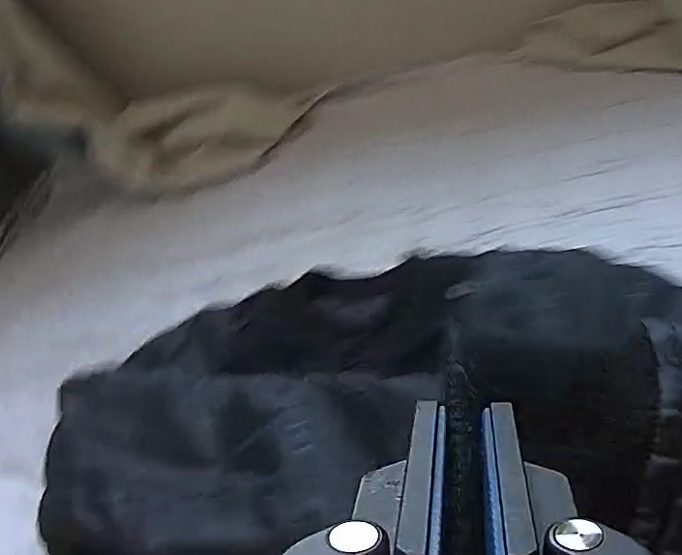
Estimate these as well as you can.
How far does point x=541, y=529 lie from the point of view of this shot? 7.5 cm
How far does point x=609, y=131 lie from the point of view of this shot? 60.1 cm
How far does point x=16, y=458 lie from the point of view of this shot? 55.5 cm
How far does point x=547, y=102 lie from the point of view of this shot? 71.4 cm
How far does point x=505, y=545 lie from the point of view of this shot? 7.2 cm
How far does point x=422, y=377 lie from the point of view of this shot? 40.0 cm
